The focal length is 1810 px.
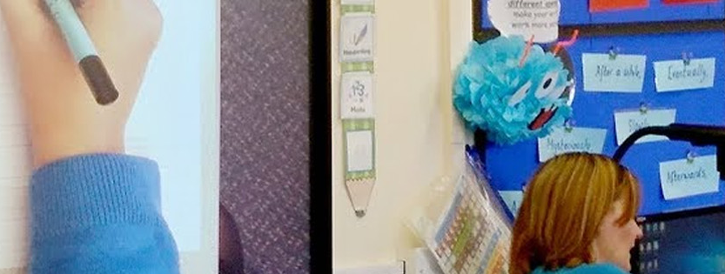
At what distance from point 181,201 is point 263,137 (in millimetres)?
195

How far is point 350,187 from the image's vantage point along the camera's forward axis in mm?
3325

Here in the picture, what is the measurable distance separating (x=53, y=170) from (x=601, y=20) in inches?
53.0

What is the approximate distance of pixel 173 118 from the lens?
301 cm

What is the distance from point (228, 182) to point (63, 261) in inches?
13.7

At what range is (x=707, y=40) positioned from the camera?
3.98 m

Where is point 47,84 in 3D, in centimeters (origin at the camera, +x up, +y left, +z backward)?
(8, 50, -285)

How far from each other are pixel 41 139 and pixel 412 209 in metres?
0.85

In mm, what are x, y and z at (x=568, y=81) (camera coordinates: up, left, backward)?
(109, -404, -3574)

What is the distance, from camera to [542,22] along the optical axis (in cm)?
360

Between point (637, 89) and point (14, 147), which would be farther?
point (637, 89)

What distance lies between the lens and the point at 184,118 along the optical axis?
302 centimetres

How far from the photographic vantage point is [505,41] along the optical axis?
3441 millimetres

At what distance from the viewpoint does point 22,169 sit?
111 inches

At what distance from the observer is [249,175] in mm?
3103

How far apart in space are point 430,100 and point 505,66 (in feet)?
0.53

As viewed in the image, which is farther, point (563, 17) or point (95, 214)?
point (563, 17)

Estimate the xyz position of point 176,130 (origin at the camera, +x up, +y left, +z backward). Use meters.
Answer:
(0.01, 0.31, -3.01)

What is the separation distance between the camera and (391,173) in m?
3.40

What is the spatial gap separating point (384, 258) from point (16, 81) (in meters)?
0.89
